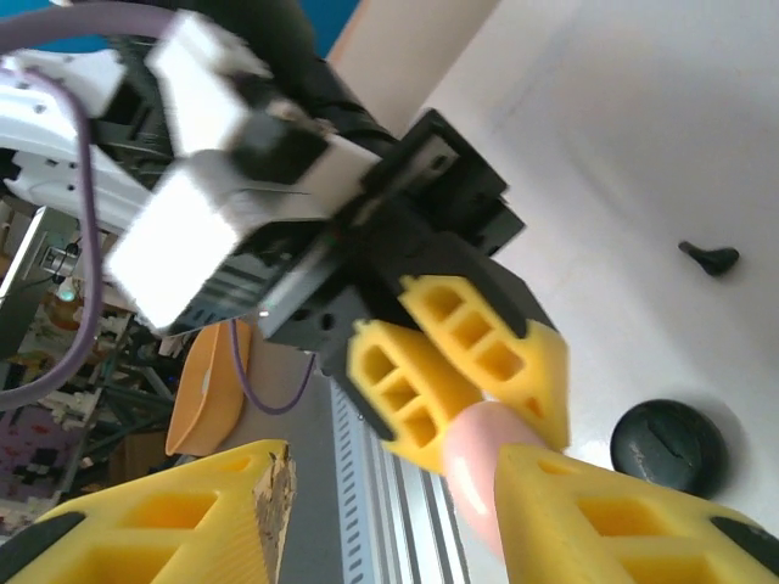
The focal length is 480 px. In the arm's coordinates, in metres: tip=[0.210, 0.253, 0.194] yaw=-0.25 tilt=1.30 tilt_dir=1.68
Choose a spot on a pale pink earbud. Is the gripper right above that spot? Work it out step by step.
Pale pink earbud: pixel (485, 426)
Where the gripper would land: (770, 566)
Gap right in the picture ≈ -0.003 m
Gap up in the picture ≈ 0.017 m
Picture right, in the arm's axes = (cos(yaw), sin(yaw)) = (cos(-0.25), sin(-0.25)) = (0.969, -0.247)
Picture up, in the arm's axes = (-sin(yaw), cos(yaw)) = (0.247, 0.969)
Move = gap right · picture right + gap up · picture up = -0.003 · (0.969, -0.247) + 0.017 · (0.247, 0.969) = (0.001, 0.017) m
Goal = tip + move = (0.210, 0.253) + (0.001, 0.017) = (0.211, 0.270) m
Distance to move = √(0.001² + 0.017²) = 0.017 m
Lined up (within 0.02 m)? 0.017 < 0.02, so yes
